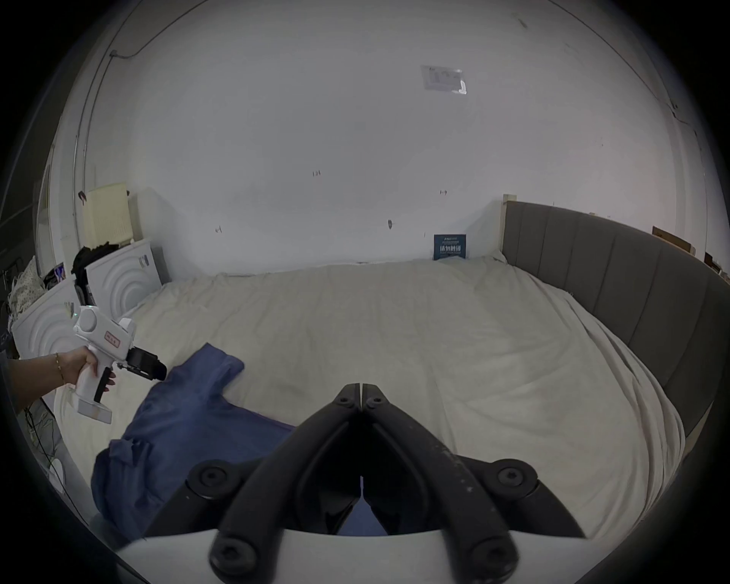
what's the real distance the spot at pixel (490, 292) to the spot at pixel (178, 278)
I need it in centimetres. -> 184.9
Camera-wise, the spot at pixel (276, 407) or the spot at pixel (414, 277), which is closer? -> spot at pixel (276, 407)
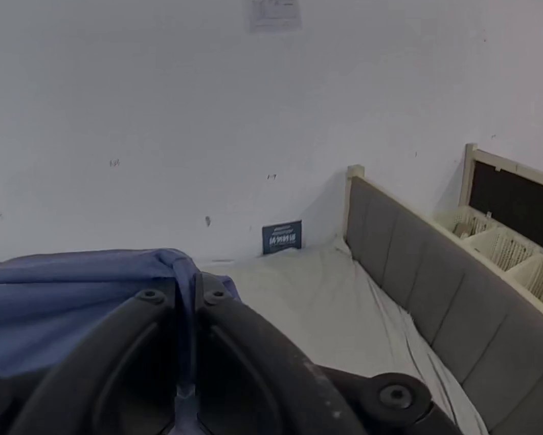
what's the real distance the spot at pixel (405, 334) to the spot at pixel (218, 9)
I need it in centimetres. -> 121.2
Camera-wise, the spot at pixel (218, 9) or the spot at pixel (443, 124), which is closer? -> spot at pixel (218, 9)
